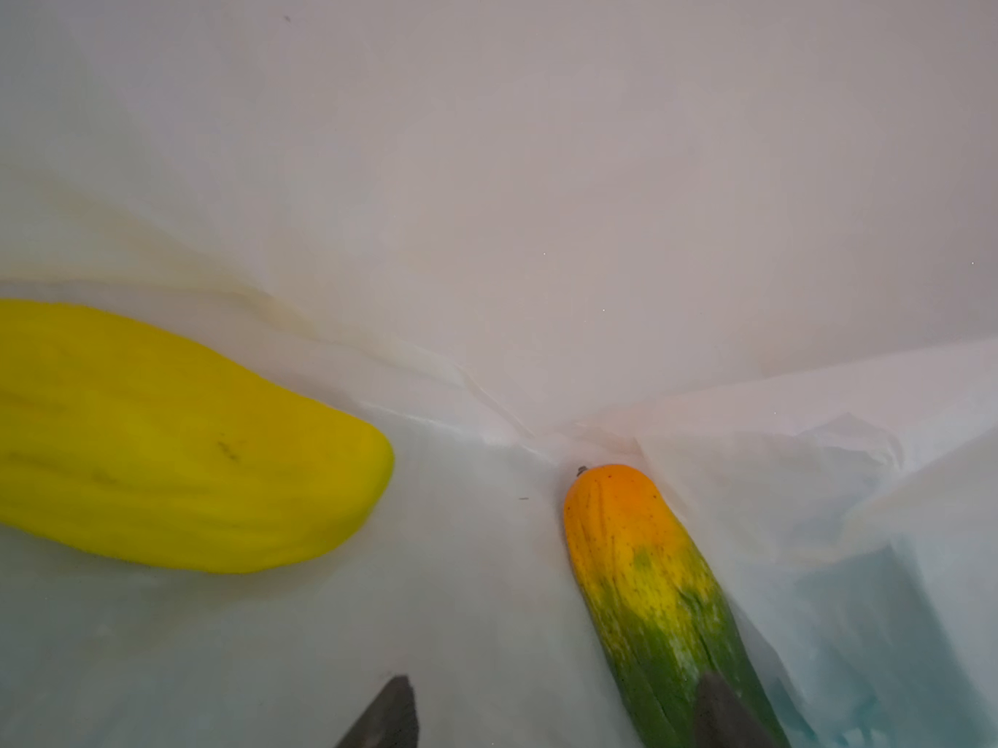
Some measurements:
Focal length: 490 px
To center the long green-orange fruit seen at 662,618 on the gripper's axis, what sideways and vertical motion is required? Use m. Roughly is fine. It's 0.04 meters to the right and 0.05 meters down.
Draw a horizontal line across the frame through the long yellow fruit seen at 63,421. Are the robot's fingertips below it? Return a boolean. True.
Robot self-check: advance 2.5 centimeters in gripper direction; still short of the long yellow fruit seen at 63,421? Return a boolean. true
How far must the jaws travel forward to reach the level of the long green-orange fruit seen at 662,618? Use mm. Approximately 65 millimeters.
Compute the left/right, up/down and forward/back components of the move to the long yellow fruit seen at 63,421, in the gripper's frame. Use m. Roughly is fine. In the end effector's own frame, reaching the long yellow fruit seen at 63,421 takes a move of 0.11 meters to the left, 0.04 meters up and 0.04 meters forward.
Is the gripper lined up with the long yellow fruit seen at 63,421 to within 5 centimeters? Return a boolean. false
